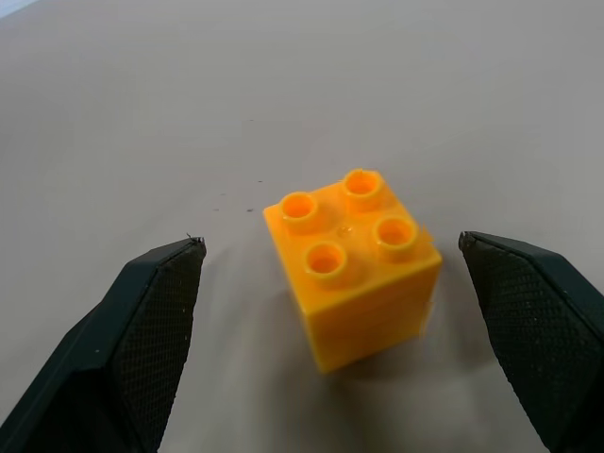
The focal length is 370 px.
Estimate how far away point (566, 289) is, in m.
0.063
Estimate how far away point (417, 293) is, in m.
0.088
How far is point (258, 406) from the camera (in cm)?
9.6
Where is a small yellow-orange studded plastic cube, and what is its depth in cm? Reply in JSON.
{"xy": [351, 265], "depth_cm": 8.2}
